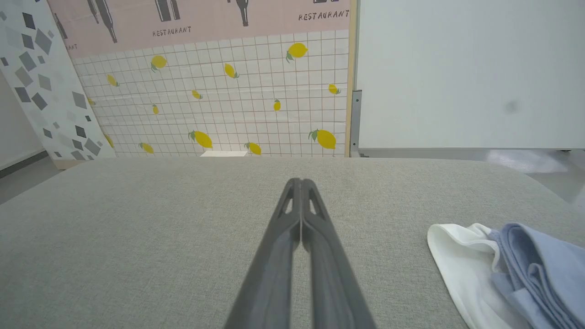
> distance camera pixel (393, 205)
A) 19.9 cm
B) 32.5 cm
B
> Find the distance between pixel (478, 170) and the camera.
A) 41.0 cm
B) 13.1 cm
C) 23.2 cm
A
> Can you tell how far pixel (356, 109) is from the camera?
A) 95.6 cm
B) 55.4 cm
A
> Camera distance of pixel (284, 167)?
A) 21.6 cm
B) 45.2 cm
B
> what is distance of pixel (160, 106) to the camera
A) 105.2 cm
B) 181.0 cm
A
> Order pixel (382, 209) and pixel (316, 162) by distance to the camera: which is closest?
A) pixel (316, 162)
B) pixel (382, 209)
B
